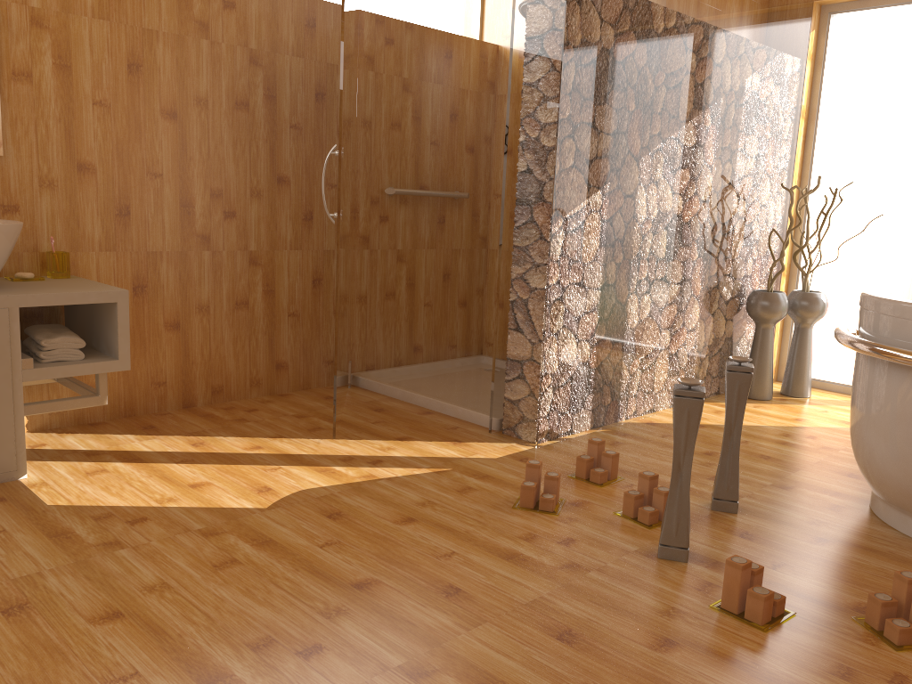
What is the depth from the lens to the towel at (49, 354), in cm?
259.9
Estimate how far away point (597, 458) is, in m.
2.615
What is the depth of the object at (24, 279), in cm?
271.5
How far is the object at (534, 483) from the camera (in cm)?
241.4
